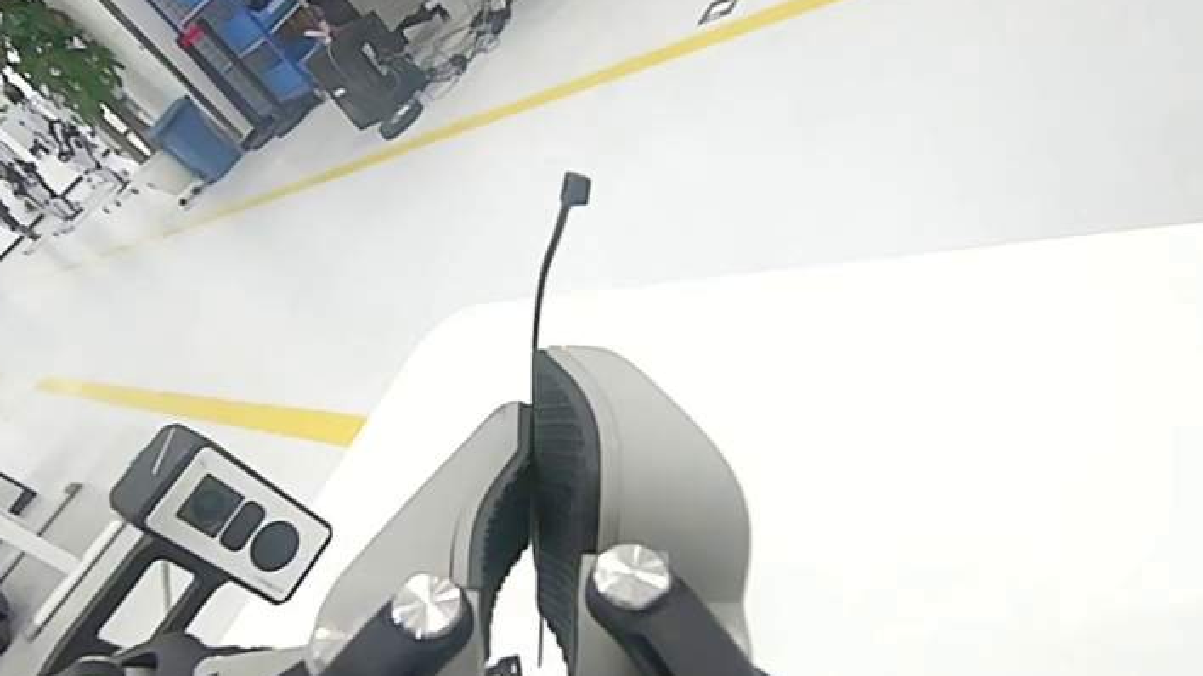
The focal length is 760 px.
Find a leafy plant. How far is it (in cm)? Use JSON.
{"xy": [34, 45], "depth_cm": 464.9}
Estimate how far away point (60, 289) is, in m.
5.44
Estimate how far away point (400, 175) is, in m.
3.22
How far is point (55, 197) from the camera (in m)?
5.77
